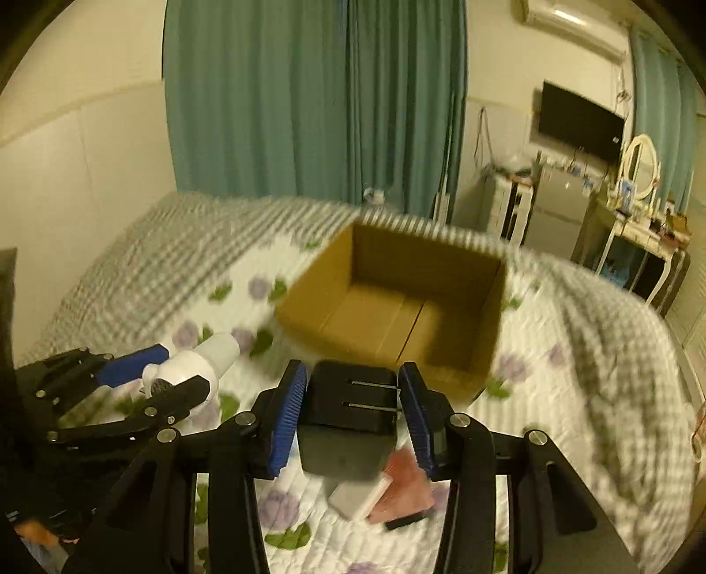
Query: Would the black power adapter at (x=353, y=406) be farther from the viewpoint than the white block at (x=360, y=496)? Write 1 for yes and 0 for no.
Result: 0
Query: Range to the red card case at (x=407, y=490)?
Result: 8.0 inches
Query: From where this photo was taken, how far away is the surface at (x=445, y=350)?
Result: 13.6 inches
Query: Could you work out the distance between the white block at (x=360, y=496) and the black power adapter at (x=353, y=406)?
Result: 6.7 inches
Query: distance from the surface at (x=345, y=500) to the red card case at (x=407, y=490)?
Result: 2.3 inches
Query: Checking: how far is the surface at (x=380, y=503) from my camera right now?
Result: 8.0 inches
Query: how far the surface at (x=286, y=211) from the surface at (x=412, y=107)
Result: 70.0 inches
Query: How far off is the surface at (x=432, y=133) from whoever took this picture?
Result: 70.2 inches
